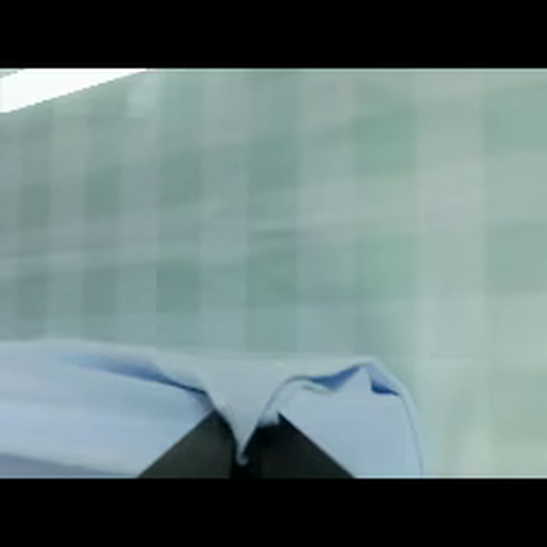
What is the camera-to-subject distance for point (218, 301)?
0.421 meters

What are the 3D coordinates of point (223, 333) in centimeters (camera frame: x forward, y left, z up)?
(41.7, 1.0, -2.2)

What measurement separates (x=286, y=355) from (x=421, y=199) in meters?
0.137

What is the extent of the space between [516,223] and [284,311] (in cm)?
15.6

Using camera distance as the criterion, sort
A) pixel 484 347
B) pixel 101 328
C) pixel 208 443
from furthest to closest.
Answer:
pixel 101 328 → pixel 484 347 → pixel 208 443

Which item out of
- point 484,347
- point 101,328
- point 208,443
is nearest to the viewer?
point 208,443

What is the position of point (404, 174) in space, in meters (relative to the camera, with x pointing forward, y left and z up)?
(0.366, -0.109, 0.085)

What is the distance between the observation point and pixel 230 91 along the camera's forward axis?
43.4 centimetres

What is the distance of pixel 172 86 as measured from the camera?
1.510 feet

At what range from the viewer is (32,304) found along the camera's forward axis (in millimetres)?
512

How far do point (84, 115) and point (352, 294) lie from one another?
297 mm

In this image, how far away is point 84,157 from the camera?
1.631 ft

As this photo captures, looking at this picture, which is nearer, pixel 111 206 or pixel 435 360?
pixel 435 360

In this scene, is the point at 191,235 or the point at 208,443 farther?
the point at 191,235

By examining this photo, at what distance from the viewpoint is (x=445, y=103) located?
1.179ft

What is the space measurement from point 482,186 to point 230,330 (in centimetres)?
19.4

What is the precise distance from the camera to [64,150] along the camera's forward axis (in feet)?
1.672

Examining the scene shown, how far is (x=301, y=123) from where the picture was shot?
0.404m

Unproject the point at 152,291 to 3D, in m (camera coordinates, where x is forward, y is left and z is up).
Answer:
(0.447, 0.068, 0.010)

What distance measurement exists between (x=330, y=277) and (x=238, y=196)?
0.318ft

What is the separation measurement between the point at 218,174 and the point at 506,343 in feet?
0.770

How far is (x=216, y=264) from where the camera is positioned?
42.5cm
